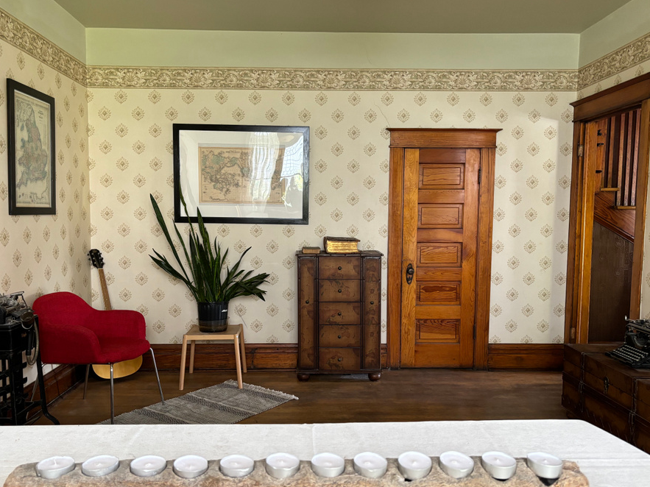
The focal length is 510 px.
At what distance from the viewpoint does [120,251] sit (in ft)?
15.8

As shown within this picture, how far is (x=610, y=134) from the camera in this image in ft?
20.3

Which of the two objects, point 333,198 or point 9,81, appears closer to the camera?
point 9,81

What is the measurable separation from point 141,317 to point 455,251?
9.60 ft

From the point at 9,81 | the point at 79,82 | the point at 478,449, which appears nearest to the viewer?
the point at 478,449

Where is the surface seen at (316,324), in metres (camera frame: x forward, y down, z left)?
(4.53, 0.72, 0.07)

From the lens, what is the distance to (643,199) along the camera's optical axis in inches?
152

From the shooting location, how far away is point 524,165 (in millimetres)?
4956

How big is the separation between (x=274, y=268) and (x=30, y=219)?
6.87ft

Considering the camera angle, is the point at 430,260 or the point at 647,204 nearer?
the point at 647,204

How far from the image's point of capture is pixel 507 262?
16.4ft

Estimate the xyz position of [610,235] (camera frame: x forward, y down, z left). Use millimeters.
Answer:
(5505, -87, -3026)

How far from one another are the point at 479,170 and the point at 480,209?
0.37 metres

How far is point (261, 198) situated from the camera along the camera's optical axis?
15.9ft

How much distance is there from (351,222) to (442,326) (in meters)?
1.35

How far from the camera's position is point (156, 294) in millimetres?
4842

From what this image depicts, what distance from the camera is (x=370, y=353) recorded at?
14.9 feet

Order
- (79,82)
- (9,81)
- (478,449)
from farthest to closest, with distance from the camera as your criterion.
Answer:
(79,82)
(9,81)
(478,449)

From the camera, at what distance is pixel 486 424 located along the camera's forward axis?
138 centimetres

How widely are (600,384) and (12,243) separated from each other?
13.2 ft

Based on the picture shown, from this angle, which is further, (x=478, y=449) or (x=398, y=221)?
(x=398, y=221)

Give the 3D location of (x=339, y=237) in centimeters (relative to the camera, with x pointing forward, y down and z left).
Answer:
(485, -6, -14)

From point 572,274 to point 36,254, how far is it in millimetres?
4671
